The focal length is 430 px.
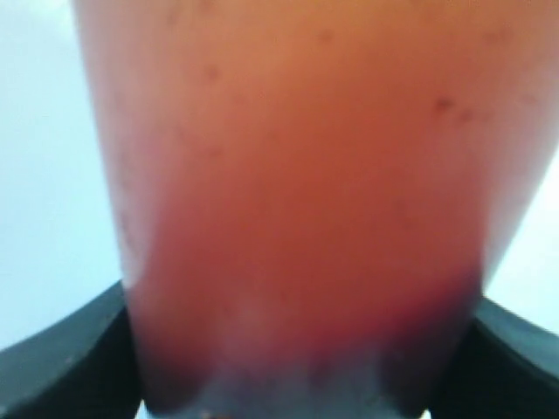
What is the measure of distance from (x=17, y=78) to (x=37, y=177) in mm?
74

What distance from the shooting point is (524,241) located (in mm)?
263

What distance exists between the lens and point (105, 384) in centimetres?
8.1

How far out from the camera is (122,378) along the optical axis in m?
0.090

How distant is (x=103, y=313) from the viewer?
8.7 centimetres

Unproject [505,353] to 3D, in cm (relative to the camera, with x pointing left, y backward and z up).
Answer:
(-3.9, -7.5, -2.8)

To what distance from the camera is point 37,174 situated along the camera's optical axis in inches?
12.73

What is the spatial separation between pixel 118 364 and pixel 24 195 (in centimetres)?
28.0

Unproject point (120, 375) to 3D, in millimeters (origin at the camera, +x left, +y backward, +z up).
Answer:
(32, -89, -38)

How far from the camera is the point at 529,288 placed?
0.840 feet

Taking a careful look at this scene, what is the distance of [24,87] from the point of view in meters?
0.321

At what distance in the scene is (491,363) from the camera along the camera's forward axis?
7.8cm

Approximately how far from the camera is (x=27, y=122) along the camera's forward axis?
0.321 meters

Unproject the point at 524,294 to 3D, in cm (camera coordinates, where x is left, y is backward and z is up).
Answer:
(-14.6, -25.7, -6.2)
